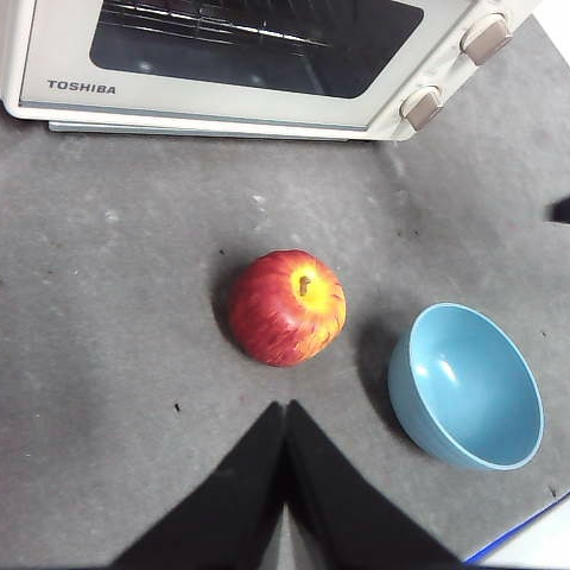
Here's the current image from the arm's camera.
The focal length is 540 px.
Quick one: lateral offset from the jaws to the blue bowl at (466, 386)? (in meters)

0.143 meters to the right, more or less.

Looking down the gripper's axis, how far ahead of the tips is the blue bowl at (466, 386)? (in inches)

Approx. 10.7 inches.

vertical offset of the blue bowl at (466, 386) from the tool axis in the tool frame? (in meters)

Move 0.155 meters down.

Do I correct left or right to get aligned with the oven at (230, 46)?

Left!

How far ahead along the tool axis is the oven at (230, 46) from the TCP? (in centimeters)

Around 27.9 centimeters forward.

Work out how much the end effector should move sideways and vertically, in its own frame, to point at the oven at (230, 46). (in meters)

It's 0.036 meters to the left and 0.093 meters up.

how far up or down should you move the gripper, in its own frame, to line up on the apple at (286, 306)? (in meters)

Shift 0.055 meters down.

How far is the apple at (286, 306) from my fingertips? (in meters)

I estimate 0.202 meters.

